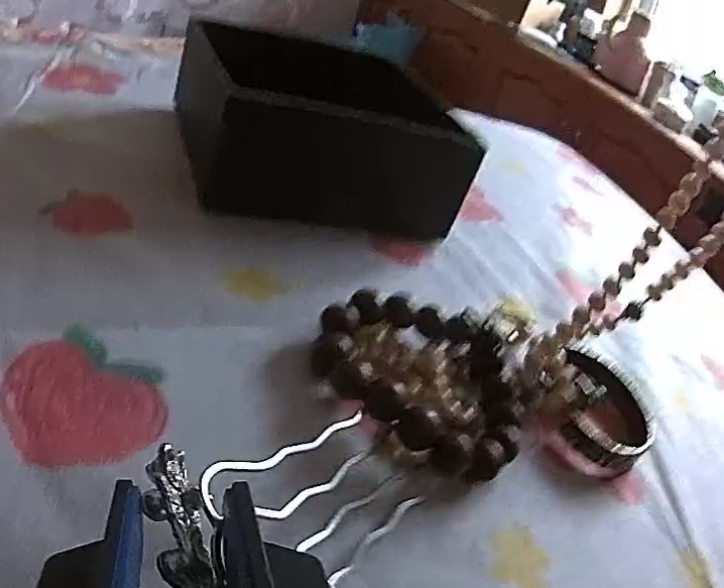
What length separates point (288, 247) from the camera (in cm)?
26.3

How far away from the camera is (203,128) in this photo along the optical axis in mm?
267

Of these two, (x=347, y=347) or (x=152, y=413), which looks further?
(x=347, y=347)

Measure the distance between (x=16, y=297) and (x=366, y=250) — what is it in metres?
0.156

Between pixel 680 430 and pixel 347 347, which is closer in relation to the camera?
pixel 347 347

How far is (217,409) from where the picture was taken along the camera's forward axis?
179mm

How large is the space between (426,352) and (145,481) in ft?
0.364

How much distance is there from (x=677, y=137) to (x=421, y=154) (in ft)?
4.563

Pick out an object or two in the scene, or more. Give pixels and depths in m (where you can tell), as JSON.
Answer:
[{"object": "box", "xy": [327, 145], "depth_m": 0.259}, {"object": "hairpin", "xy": [186, 528]}]

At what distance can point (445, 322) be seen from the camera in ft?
0.784

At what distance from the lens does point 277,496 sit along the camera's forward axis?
16.3 cm

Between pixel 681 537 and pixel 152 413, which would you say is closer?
pixel 152 413

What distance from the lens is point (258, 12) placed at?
6.888 ft

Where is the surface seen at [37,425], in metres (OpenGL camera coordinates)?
(-0.087, -0.036, -0.149)

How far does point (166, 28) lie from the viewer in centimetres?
200.0

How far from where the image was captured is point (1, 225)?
208 millimetres

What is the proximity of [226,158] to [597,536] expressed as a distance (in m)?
0.203

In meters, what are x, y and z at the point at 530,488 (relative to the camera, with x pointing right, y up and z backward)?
(0.061, -0.064, -0.203)
